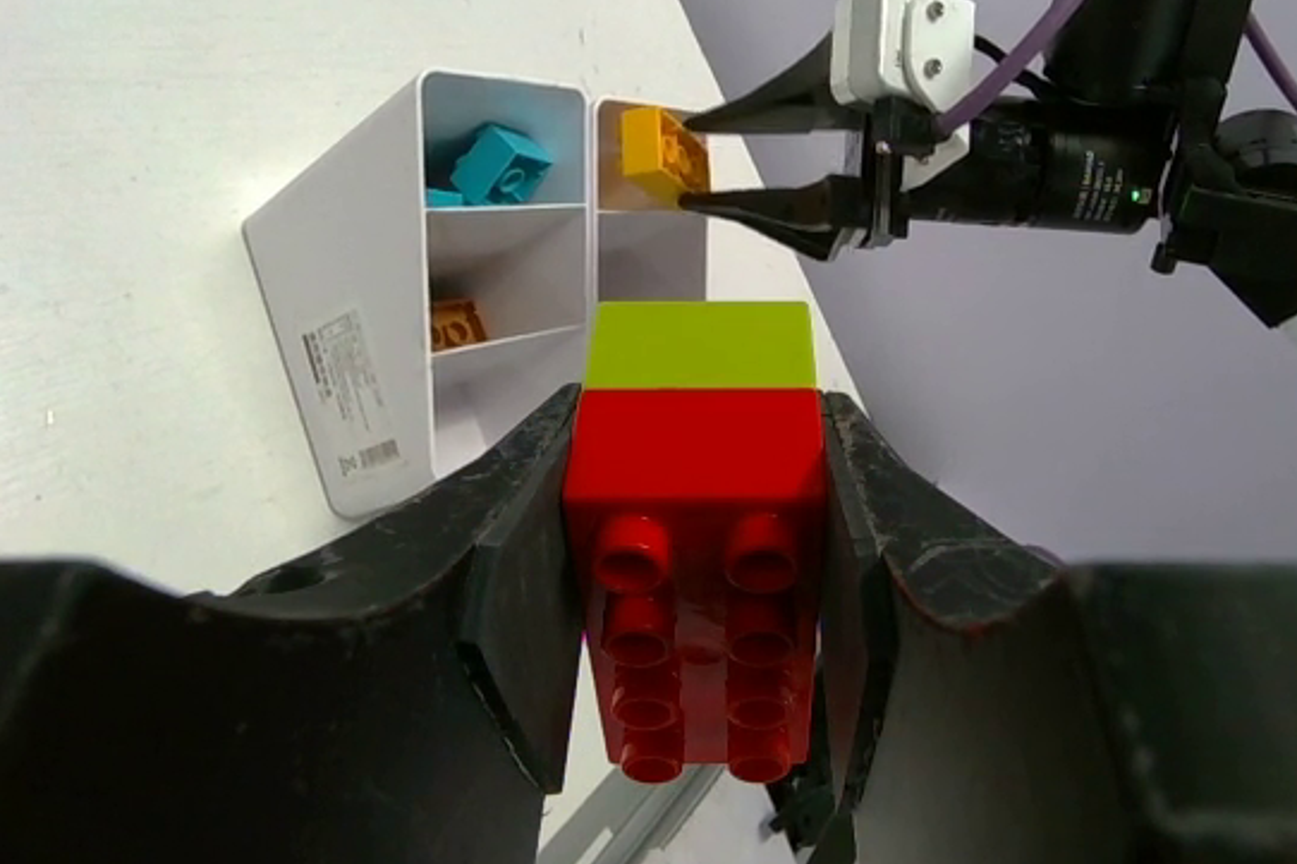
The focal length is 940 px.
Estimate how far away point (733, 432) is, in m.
0.123
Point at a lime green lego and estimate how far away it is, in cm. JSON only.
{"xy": [649, 343], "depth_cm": 13.7}
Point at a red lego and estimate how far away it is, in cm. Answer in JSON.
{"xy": [692, 494], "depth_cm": 11.5}
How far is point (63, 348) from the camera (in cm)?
33.8
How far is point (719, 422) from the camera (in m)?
0.124
